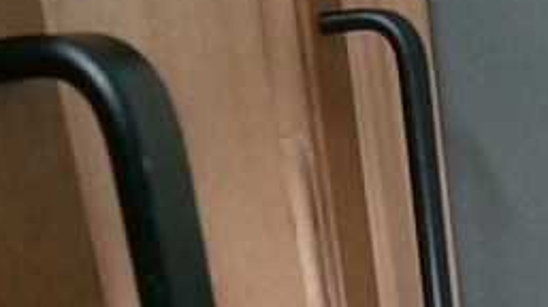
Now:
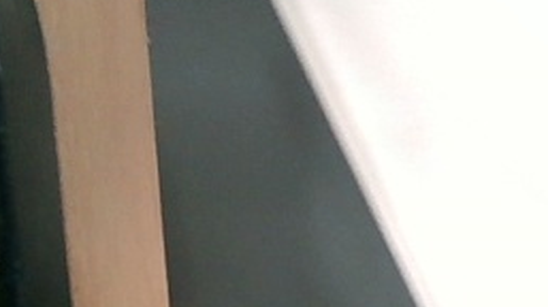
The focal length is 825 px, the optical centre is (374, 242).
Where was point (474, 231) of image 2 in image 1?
out of view
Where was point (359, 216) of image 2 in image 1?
out of view
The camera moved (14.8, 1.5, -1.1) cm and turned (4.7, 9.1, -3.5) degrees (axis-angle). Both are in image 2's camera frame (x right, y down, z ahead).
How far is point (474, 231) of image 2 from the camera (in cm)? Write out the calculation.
In image 1: out of view, so can't triangulate
Depth by eye: about 37.1 cm
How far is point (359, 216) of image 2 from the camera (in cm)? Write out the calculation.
In image 1: out of view, so can't triangulate
Depth by eye: about 38.3 cm
